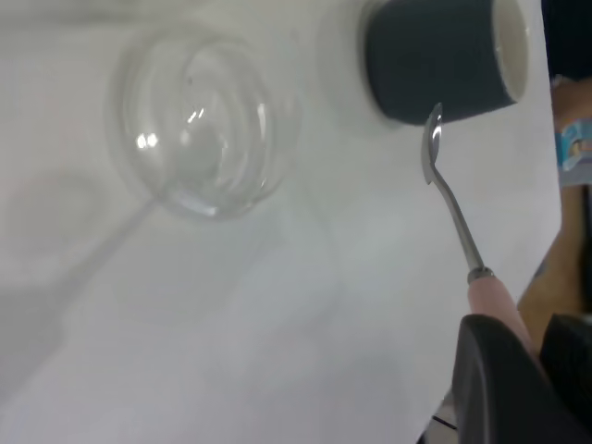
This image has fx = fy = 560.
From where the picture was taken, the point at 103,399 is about 219 millimetres away.
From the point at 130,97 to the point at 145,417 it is 132 millimetres.
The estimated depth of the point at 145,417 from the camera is 234 millimetres.
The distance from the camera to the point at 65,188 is 210 millimetres.
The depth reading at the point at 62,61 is 211 millimetres.
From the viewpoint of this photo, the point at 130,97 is 234 millimetres away.
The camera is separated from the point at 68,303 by 209 millimetres.
